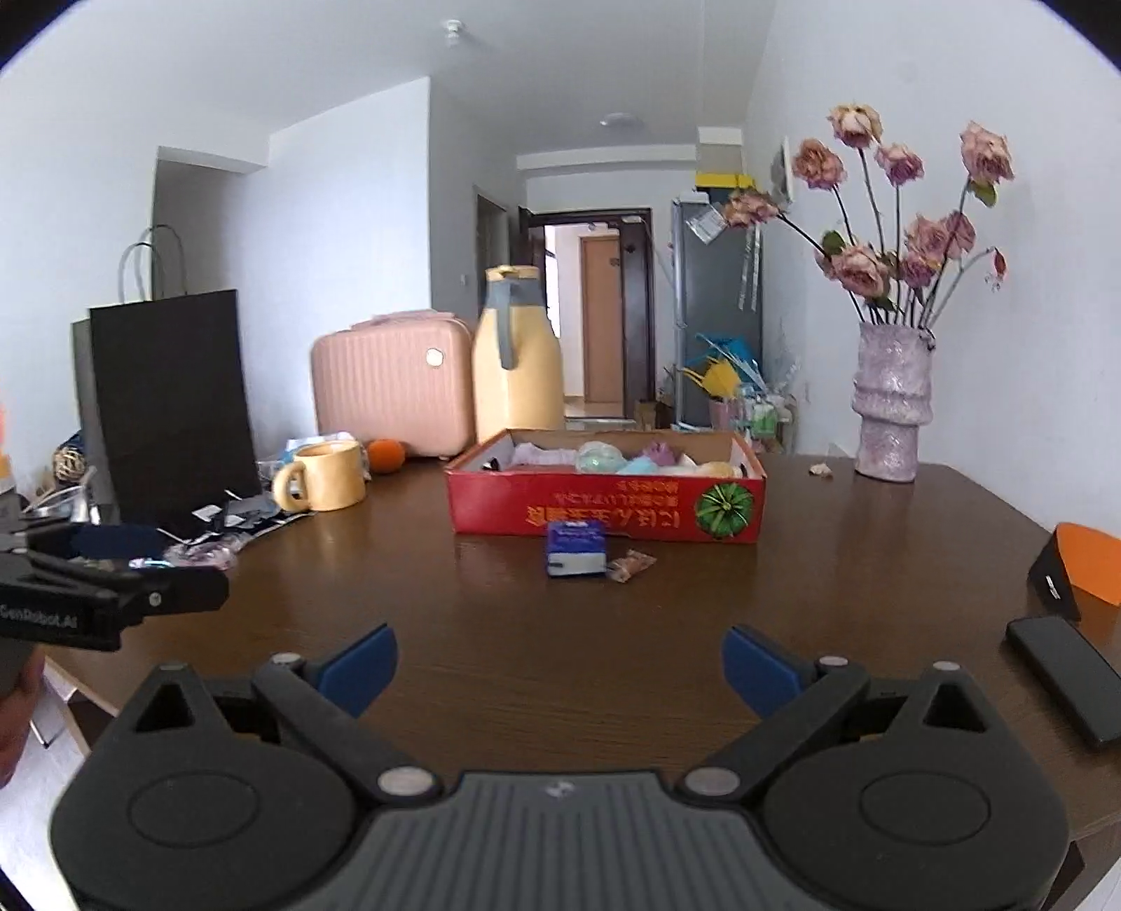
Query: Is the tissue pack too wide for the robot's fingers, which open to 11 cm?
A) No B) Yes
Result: A
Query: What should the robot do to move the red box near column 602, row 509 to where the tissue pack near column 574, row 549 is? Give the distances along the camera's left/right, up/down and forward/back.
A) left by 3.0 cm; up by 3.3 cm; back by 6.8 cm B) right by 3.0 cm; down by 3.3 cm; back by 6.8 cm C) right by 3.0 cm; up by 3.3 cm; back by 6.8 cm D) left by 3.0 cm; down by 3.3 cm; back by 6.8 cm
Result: D
